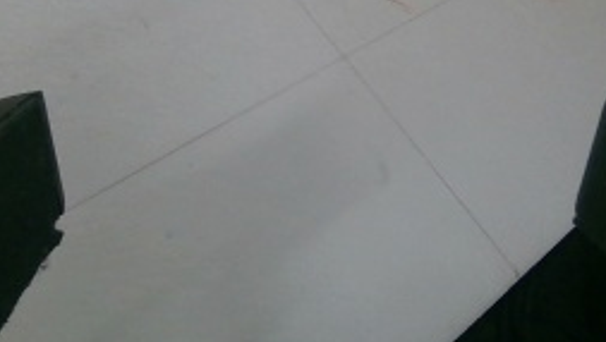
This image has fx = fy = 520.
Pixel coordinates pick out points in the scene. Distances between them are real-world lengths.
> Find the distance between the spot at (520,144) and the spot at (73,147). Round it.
About 17 cm.
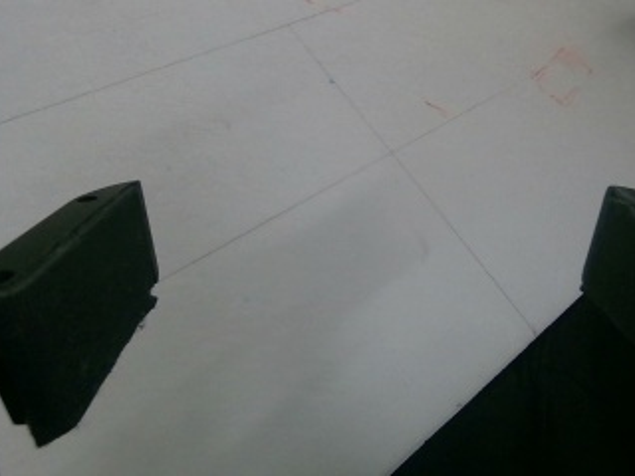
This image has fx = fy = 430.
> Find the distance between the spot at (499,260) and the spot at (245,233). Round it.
About 12 cm.
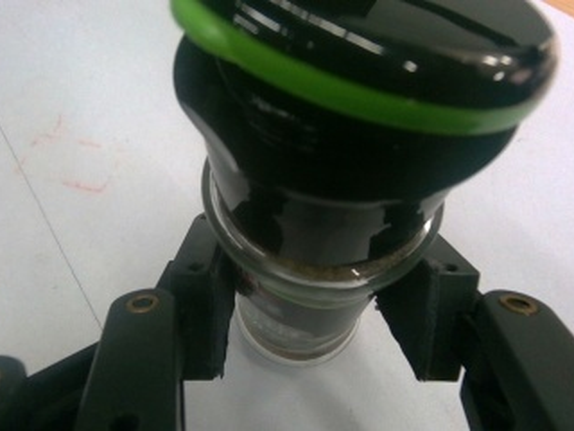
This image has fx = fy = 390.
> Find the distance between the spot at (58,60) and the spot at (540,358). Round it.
About 23 cm.
